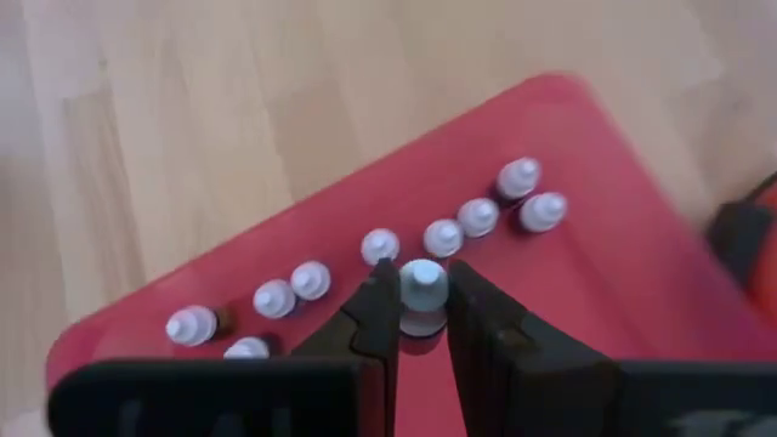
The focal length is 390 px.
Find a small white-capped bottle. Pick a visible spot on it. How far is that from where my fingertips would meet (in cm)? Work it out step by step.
Where the fingertips would meet: pixel (425, 285), depth: about 10.9 cm
Small white-capped bottle: pixel (273, 296), depth: about 17.9 cm
Ahead = object depth - fingertip depth = 17.9 - 10.9 = 7.0 cm
Right of the fingertips: about -6.2 cm
Down from the fingertips: about 1.7 cm
Distance = sqrt(ahead^2 + right^2 + down^2) = sqrt(7.0^2 + (-6.2)^2 + 1.7^2) = 9.5 cm
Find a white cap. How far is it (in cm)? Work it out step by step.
Position in the image: (190, 328)
Opposite edges: (165, 325), (216, 325)
Size in pixels = 216 - 165 = 51 px
Real size: about 2.3 cm
Depth = focal length * real size / size in pixels = 390 * 2.3 / 51 = 17.6 cm
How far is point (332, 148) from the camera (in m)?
0.240
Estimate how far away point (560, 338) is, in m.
0.064
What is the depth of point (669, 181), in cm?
23.0
